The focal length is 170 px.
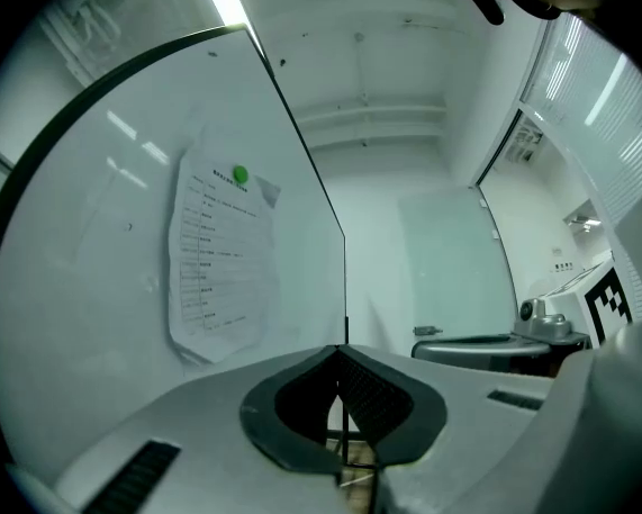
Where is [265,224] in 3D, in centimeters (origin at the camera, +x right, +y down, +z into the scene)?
(-11.3, -6.7, 34.1)

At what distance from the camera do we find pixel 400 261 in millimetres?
1508

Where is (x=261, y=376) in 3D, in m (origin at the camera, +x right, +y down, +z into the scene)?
(-0.027, 0.052, 0.063)

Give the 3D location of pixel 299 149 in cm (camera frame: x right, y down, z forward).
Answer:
(-7.7, -37.2, 53.2)

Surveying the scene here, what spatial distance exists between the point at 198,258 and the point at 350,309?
4.780 ft

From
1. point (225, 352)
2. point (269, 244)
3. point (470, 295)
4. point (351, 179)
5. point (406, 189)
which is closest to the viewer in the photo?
point (225, 352)

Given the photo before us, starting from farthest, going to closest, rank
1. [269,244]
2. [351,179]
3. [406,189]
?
1. [351,179]
2. [406,189]
3. [269,244]

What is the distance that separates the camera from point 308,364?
0.259ft

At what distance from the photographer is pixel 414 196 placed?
1655 millimetres

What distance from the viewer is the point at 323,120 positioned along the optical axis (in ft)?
6.457

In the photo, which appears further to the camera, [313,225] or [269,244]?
[313,225]

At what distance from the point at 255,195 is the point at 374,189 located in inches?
75.87

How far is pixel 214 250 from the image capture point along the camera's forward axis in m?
0.217

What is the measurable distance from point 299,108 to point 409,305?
2738 millimetres

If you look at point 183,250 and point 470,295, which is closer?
point 183,250

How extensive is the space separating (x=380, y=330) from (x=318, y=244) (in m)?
1.106

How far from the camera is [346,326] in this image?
1.034 meters

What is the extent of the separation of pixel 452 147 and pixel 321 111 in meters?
1.769

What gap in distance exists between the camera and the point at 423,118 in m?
1.738

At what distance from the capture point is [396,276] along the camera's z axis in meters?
1.475

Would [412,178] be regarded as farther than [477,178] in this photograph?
Yes

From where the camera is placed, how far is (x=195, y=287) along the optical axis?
18.3cm

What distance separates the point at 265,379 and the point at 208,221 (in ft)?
0.730
